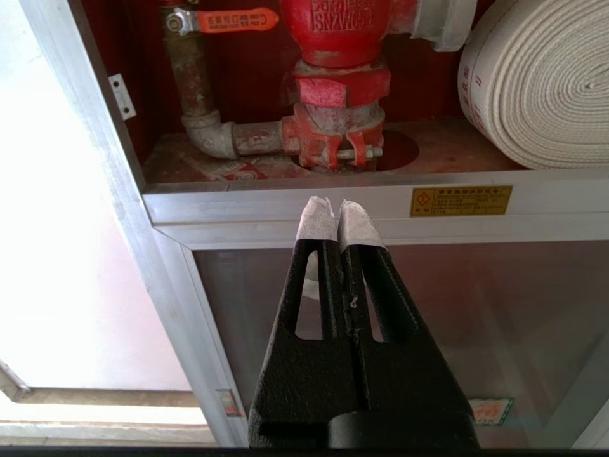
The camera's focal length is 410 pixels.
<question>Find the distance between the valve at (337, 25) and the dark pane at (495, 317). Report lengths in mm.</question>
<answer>about 378mm</answer>
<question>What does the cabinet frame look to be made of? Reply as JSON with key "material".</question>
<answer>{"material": "metal"}</answer>
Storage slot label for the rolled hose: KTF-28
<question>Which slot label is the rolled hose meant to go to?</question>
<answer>KTF-28</answer>
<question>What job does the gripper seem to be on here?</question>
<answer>Reaching toward a fire hose cabinet</answer>
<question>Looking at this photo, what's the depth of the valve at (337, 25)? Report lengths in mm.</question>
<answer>about 340mm</answer>
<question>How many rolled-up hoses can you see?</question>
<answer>There is one rolled-up hose.</answer>
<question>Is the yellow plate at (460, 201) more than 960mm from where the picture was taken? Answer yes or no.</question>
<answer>no</answer>
